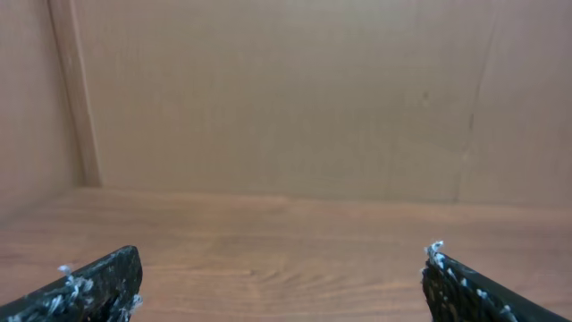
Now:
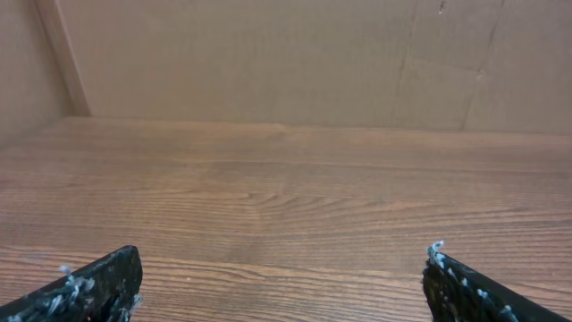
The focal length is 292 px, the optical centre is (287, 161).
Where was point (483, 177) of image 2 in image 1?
[480, 253]
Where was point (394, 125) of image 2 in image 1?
[390, 199]
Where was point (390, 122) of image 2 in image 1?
[386, 196]
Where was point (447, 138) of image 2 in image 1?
[441, 212]
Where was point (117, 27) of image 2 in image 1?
[136, 109]
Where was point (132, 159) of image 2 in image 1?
[138, 232]
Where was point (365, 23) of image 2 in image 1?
[358, 109]
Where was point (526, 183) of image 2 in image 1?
[522, 260]
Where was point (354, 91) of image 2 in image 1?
[351, 167]
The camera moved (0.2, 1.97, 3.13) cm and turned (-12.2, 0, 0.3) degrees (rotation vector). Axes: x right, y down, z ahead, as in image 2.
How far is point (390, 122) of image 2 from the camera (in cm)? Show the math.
Same point in image 1: (386, 196)
Lens distortion: small
Without the rotation = (386, 196) rotated by (12.2, 0, -0.3) degrees = (386, 133)
Disparity in y = 133 - 122 = 11 px
Pixels from centre = 133 - 161 = -28 px
Depth = (focal length · move down - pixels from centre · move ahead) / disparity = (292 · 1.97 - (-28) · 3.13) / 11 = (575.24 - (-87.64)) / 11 = 662.88 / 11 = 60.3 cm
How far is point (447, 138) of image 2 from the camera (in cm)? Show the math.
Same point in image 1: (441, 212)
Lens distortion: small
Without the rotation = (441, 212) rotated by (12.2, 0, -0.3) degrees = (439, 149)
Disparity in y = 149 - 138 = 11 px
Pixels from centre = 149 - 161 = -12 px
Depth = (focal length · move down - pixels from centre · move ahead) / disparity = (292 · 1.97 - (-12) · 3.13) / 11 = (575.24 - (-37.56)) / 11 = 612.8 / 11 = 55.7 cm
